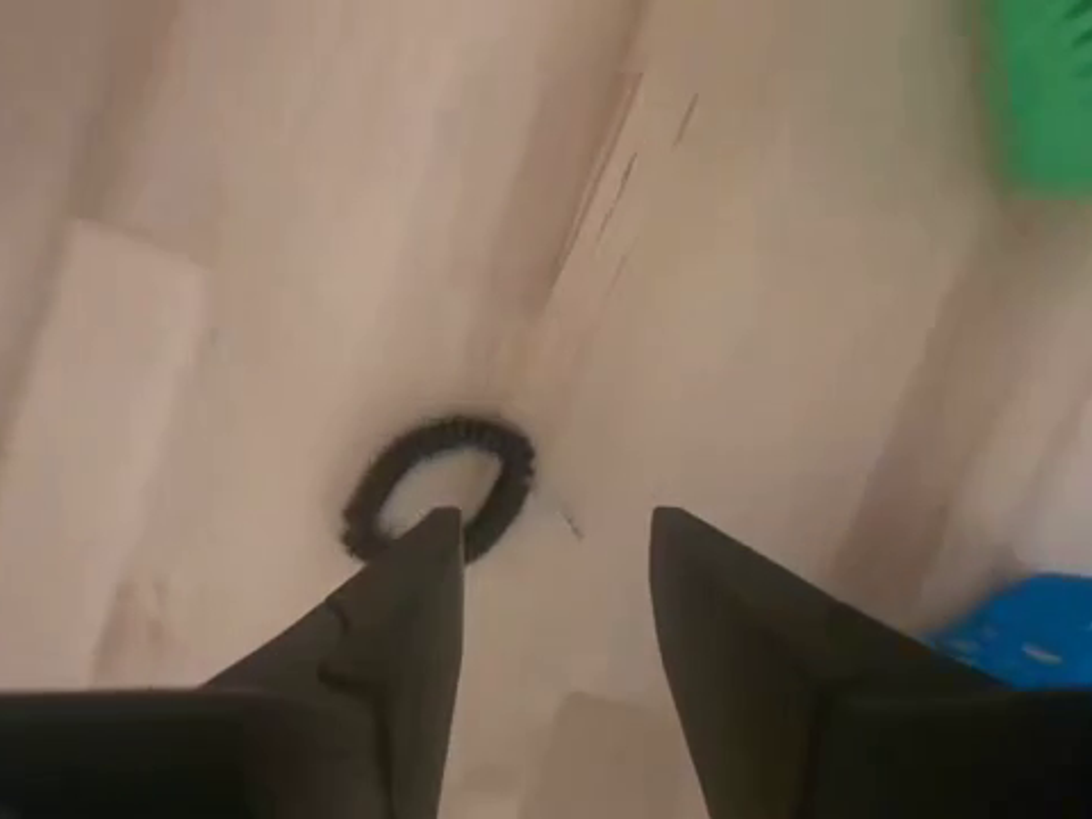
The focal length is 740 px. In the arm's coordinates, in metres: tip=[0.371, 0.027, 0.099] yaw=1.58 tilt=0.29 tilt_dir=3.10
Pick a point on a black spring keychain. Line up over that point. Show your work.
Black spring keychain: at (456, 433)
Going straight down, the gripper lands at: (524, 452)
Offset right in the image: about -0.020 m
Offset up in the image: about 0.005 m
Image right, in the arm's axes = (cos(yaw), sin(yaw)) = (cos(1.58), sin(1.58)) = (-0.009, 1.000)
Image up, in the arm's axes = (-sin(yaw), cos(yaw)) = (-1.000, -0.009)
Move = offset right * image right + offset up * image up = -0.020 * (-0.009, 1.000) + 0.005 * (-1.000, -0.009) = (-0.005, -0.020) m
Goal = tip + move = (0.371, 0.027) + (-0.005, -0.020) = (0.366, 0.007) m
Length of the move = sqrt((-0.005)^2 + (-0.020)^2) = 0.021 m
Lined up to begin with (within 0.02 m)? 0.021 >= 0.02, so no
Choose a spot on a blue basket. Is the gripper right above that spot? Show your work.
Blue basket: at (1068, 633)
Going straight down, the gripper lands at: (524, 452)
Offset right in the image: about 0.144 m
Offset up in the image: about -0.045 m
Image right, in the arm's axes = (cos(yaw), sin(yaw)) = (cos(1.58), sin(1.58)) = (-0.009, 1.000)
Image up, in the arm's axes = (-sin(yaw), cos(yaw)) = (-1.000, -0.009)
Move = offset right * image right + offset up * image up = 0.144 * (-0.009, 1.000) + (-0.045) * (-1.000, -0.009) = (0.044, 0.144) m
Goal = tip + move = (0.371, 0.027) + (0.044, 0.144) = (0.415, 0.171) m
Length of the move = sqrt(0.044^2 + 0.144^2) = 0.151 m
Lined up (within 0.02 m)? 0.151 >= 0.02, so no
